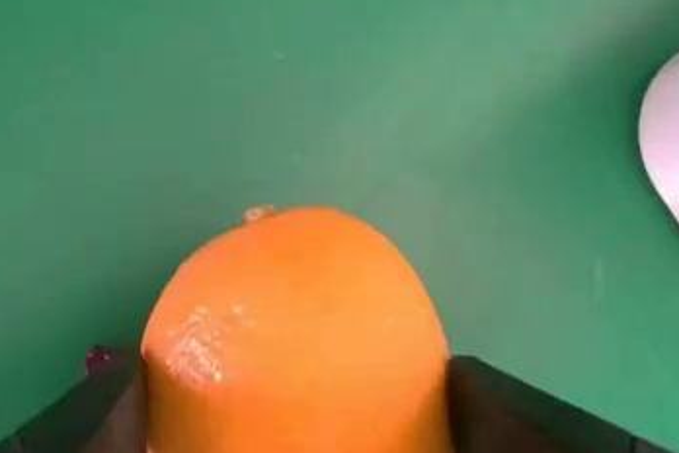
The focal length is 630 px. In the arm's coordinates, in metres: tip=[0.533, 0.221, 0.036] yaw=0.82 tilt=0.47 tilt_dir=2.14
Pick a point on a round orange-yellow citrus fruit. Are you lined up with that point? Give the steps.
Round orange-yellow citrus fruit: at (305, 412)
Going straight down, the gripper lands at: (307, 383)
Gap right in the picture ≈ -0.005 m
Gap up in the picture ≈ -0.003 m
Picture right, in the arm's axes = (cos(yaw), sin(yaw)) = (cos(0.82), sin(0.82)) = (0.682, 0.731)
Picture up, in the arm's axes = (-sin(yaw), cos(yaw)) = (-0.731, 0.682)
Move = gap right × picture right + gap up × picture up = -0.005 × (0.682, 0.731) + (-0.003) × (-0.731, 0.682) = (-0.001, -0.006) m
Goal = tip + move = (0.533, 0.221) + (-0.001, -0.006) = (0.532, 0.215) m
Length of the move = √((-0.001)² + (-0.006)²) = 0.006 m
Lined up (within 0.02 m)? 0.006 < 0.02, so yes
